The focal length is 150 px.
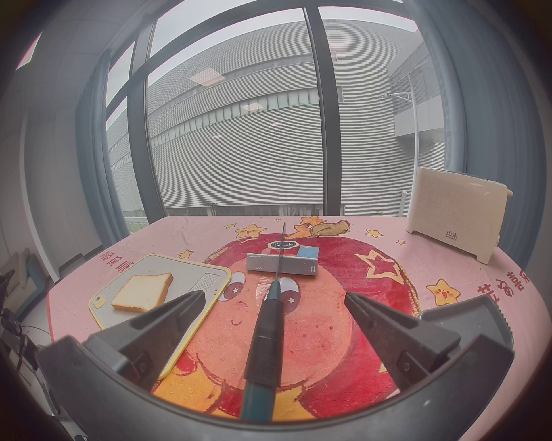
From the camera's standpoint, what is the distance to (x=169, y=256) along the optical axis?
0.991 feet

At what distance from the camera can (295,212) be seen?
36.64 inches

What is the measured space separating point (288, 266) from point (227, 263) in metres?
0.121

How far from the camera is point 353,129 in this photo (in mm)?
632

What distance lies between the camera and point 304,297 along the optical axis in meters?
0.190

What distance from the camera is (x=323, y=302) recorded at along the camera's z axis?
177mm

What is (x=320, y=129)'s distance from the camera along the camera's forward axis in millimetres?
712

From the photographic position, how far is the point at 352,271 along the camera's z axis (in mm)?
223

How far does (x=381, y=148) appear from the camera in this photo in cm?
62.6

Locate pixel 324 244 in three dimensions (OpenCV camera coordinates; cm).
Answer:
(10.4, 5.0, 31.0)

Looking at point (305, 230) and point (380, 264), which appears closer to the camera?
point (380, 264)

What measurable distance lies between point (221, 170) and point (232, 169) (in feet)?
0.290

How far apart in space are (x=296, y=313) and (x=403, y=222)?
40.5 centimetres

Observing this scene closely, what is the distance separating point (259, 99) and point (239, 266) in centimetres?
89.6

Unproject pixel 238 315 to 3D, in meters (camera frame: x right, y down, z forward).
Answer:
(-0.046, 0.121, 0.170)

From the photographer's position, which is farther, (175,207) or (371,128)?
(175,207)

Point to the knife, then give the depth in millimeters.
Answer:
(267,338), 88 millimeters

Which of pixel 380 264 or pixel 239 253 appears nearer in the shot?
pixel 380 264
